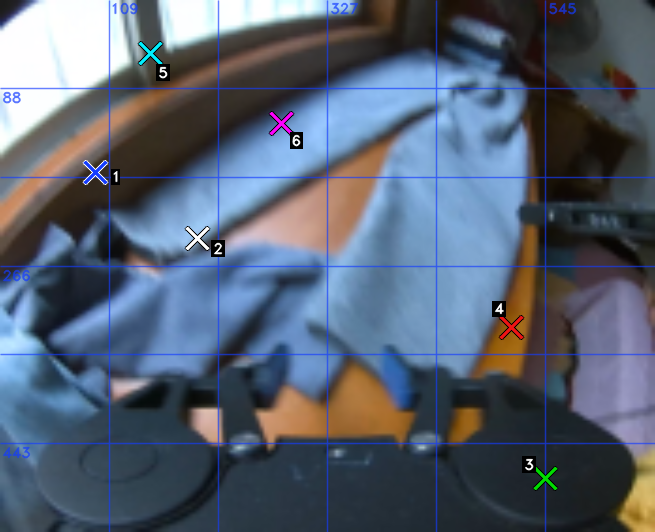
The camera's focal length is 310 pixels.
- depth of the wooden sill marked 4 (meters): 0.22
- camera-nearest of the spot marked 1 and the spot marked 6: spot marked 1
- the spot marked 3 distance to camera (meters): 0.04
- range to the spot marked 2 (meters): 0.26
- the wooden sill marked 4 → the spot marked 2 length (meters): 0.29
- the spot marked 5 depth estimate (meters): 0.29
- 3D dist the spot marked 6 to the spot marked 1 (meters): 0.26
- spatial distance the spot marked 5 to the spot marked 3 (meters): 0.54
